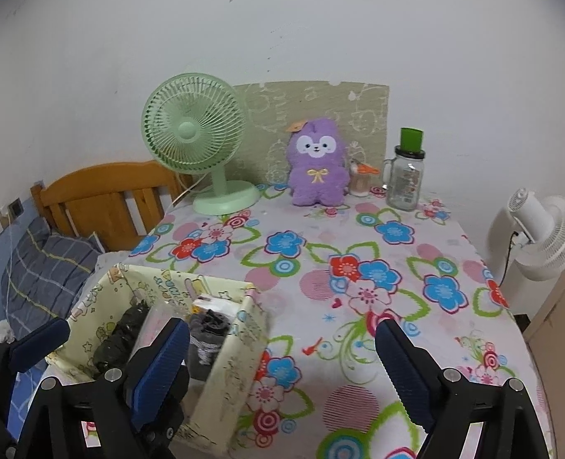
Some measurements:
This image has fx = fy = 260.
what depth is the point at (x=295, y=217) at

Approximately 53.8cm.

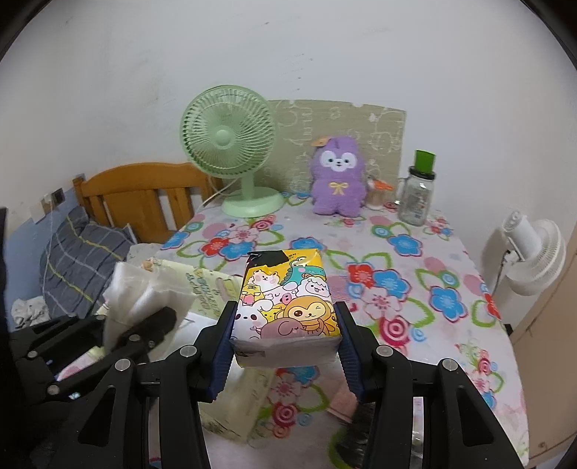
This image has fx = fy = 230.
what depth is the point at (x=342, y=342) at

Approximately 9.0cm.

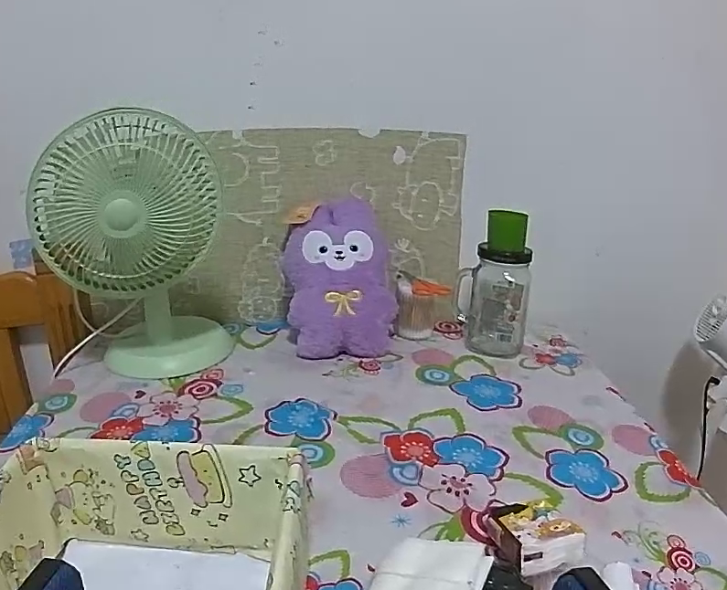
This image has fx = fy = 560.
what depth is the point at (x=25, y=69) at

Approximately 67.4cm.

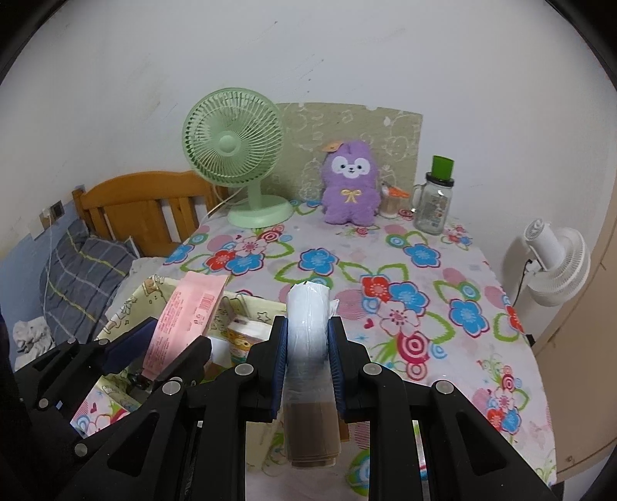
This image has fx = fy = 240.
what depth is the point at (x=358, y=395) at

Approximately 7.1cm.

